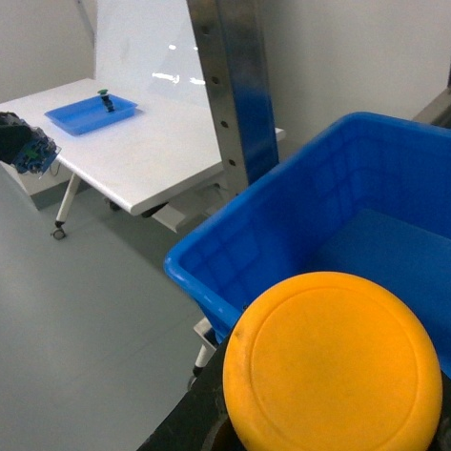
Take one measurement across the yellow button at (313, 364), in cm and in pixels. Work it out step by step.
Actual size ≈ 3.8 cm
Edge pixels: (223, 364), (439, 364)
Size in pixels = 439 − 223 = 216 px
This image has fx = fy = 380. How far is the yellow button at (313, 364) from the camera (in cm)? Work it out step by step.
Distance from the camera = focal length × actual size / size in pixels = 380 × 3.8 / 216 = 6.7 cm
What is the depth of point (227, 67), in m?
0.39
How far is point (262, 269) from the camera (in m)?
0.48
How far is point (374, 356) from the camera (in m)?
0.07
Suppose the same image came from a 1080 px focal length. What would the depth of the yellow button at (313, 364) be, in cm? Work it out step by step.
Distance from the camera = focal length × actual size / size in pixels = 1080 × 3.8 / 216 = 19.0 cm
